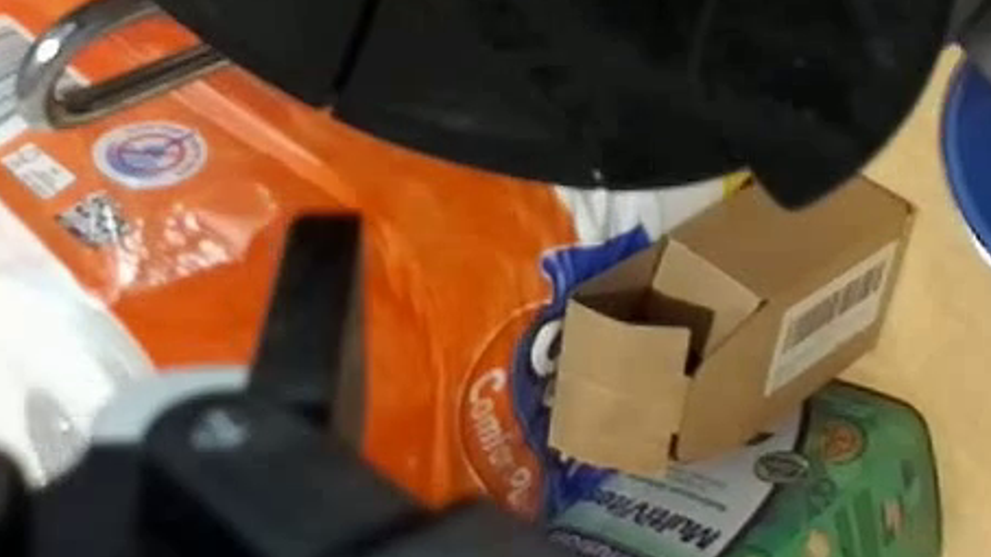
So how long's the cardboard box located at (725, 322)?
=> 0.150 meters
